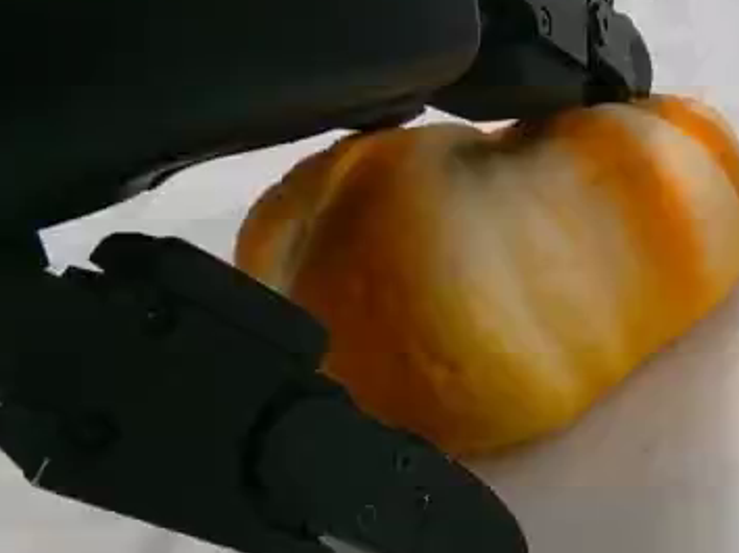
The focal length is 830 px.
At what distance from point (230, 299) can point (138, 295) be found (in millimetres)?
10

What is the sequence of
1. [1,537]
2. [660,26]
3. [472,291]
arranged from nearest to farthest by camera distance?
[472,291], [1,537], [660,26]

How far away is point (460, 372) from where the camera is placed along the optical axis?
13.0cm

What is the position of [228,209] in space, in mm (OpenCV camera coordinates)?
(-42, -20, 260)

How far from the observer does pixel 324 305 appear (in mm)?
138

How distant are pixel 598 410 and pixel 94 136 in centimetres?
11.0

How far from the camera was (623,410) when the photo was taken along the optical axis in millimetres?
146

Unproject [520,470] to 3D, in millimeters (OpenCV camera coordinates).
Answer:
(27, 35, 146)

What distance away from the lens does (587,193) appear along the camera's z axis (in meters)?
0.136

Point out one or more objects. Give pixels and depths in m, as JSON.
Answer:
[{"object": "bread", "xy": [504, 266], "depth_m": 0.131}]

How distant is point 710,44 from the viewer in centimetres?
22.0

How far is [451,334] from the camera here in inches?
5.09

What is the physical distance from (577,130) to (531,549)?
0.236 ft

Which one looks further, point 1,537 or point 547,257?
point 1,537

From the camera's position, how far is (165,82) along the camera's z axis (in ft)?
0.217

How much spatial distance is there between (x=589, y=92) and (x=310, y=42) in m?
0.084

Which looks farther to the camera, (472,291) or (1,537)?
(1,537)

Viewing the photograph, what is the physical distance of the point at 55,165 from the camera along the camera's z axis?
0.210 ft
